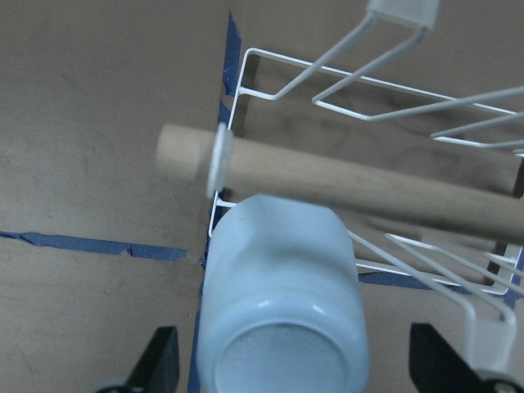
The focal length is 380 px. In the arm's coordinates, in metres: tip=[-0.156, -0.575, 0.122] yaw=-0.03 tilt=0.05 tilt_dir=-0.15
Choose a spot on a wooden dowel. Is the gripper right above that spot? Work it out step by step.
Wooden dowel: at (327, 175)
Where the gripper would land: (292, 336)
Gap right in the image ≈ 0.002 m
Gap up in the image ≈ 0.070 m
Image right, in the arm's axes = (cos(yaw), sin(yaw)) = (cos(-0.03), sin(-0.03)) = (1.000, -0.030)
Image up, in the arm's axes = (-sin(yaw), cos(yaw)) = (0.030, 1.000)
Move = gap right × image right + gap up × image up = 0.002 × (1.000, -0.030) + 0.070 × (0.030, 1.000) = (0.004, 0.070) m
Target = tip + move = (-0.156, -0.575) + (0.004, 0.070) = (-0.152, -0.505) m
Length of the move = √(0.004² + 0.070²) = 0.070 m
Lined up (within 0.02 m)? 0.070 ≥ 0.02, so no
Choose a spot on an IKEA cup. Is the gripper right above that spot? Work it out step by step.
IKEA cup: at (282, 328)
Where the gripper would land: (292, 336)
Gap right in the image ≈ -0.009 m
Gap up in the image ≈ 0.022 m
Image right, in the arm's axes = (cos(yaw), sin(yaw)) = (cos(-0.03), sin(-0.03)) = (1.000, -0.030)
Image up, in the arm's axes = (-sin(yaw), cos(yaw)) = (0.030, 1.000)
Move = gap right × image right + gap up × image up = -0.009 × (1.000, -0.030) + 0.022 × (0.030, 1.000) = (-0.008, 0.022) m
Target = tip + move = (-0.156, -0.575) + (-0.008, 0.022) = (-0.164, -0.553) m
Length of the move = √((-0.008)² + 0.022²) = 0.023 m
Lined up (within 0.02 m)? 0.023 ≥ 0.02, so no
